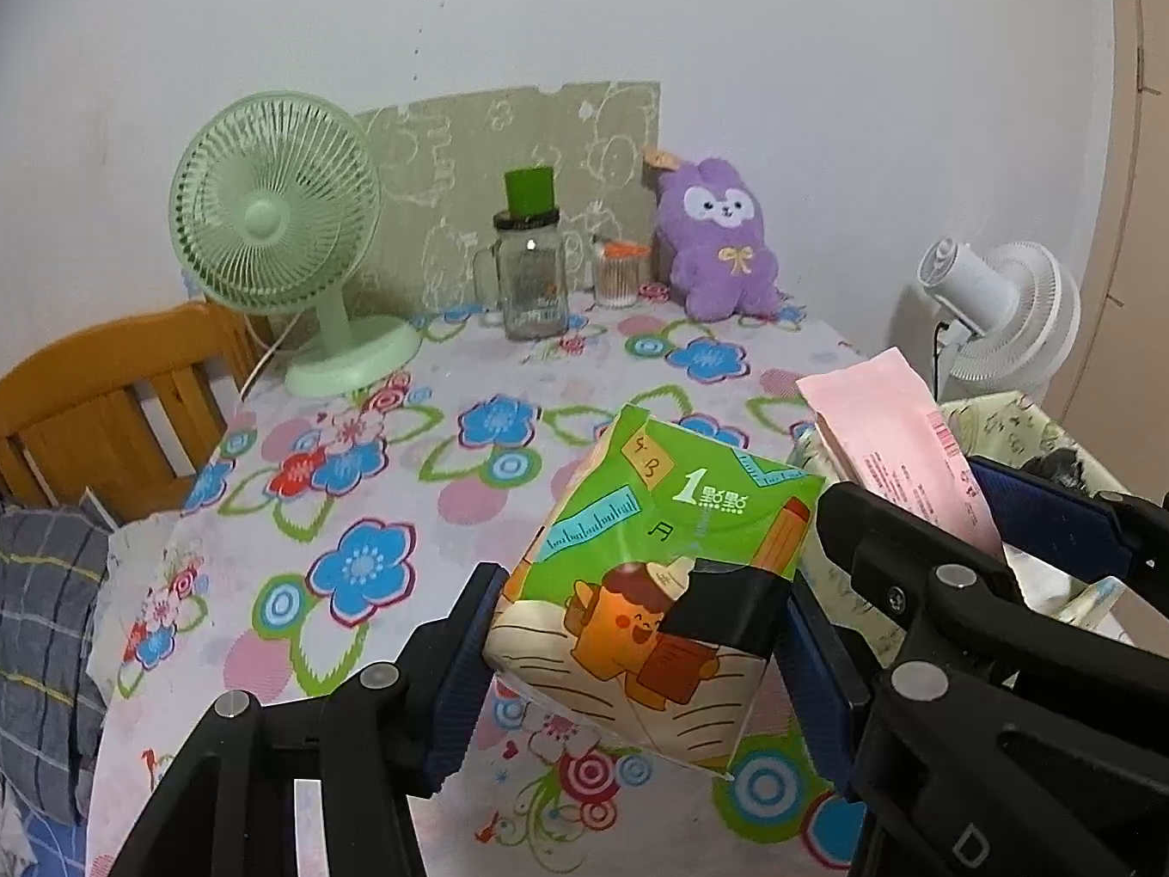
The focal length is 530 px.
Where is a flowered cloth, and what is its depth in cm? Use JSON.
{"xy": [335, 525], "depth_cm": 34.9}
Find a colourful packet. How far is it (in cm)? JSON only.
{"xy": [631, 618], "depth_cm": 10.0}
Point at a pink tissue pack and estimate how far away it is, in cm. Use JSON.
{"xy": [879, 420], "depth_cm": 11.8}
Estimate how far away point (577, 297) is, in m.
0.677
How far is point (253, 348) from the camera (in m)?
0.571
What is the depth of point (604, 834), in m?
0.191
